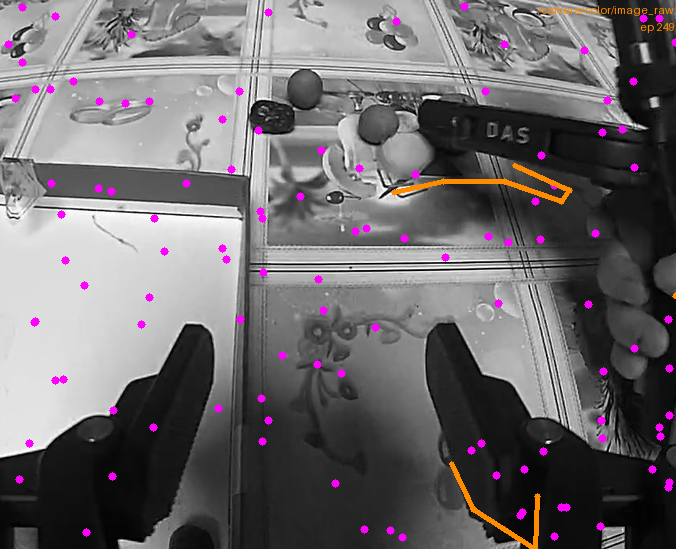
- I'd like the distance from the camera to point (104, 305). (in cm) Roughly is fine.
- 20 cm
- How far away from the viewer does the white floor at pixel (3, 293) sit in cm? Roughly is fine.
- 19 cm
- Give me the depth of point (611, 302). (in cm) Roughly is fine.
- 19 cm
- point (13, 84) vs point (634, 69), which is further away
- point (13, 84)
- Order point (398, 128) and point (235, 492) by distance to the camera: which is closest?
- point (235, 492)
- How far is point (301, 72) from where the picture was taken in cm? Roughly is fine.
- 26 cm
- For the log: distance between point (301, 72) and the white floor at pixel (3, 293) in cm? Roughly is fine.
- 20 cm
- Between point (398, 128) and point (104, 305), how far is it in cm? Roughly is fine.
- 18 cm
